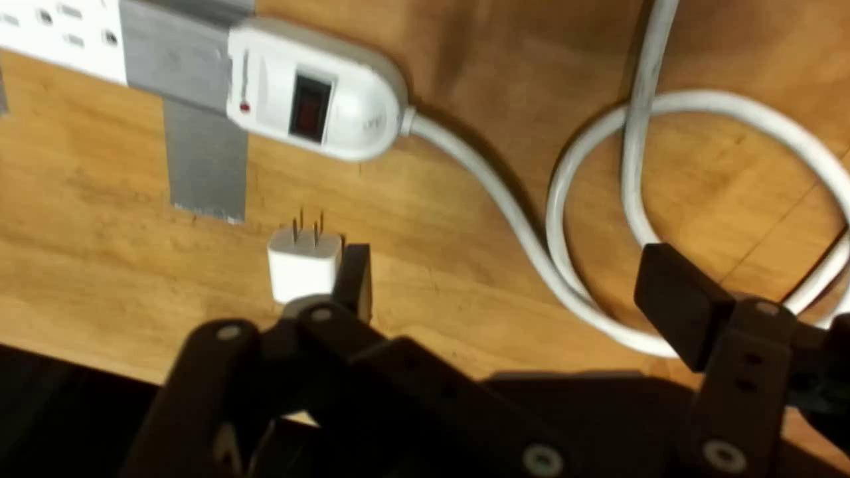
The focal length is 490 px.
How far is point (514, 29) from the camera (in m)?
0.223
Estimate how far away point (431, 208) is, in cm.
28.6
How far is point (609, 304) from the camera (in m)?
0.311
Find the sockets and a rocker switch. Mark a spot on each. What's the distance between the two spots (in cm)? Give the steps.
Sockets: at (74, 40), depth ≈ 22.4 cm
Rocker switch: at (310, 109), depth ≈ 22.6 cm
Offset across the image ≈ 11.2 cm
Depth offset = 22.6 - 22.4 = 0.2 cm
Total distance = √(offset across the image² + depth offset²) = √(11.2² + 0.2²) = 11.2 cm
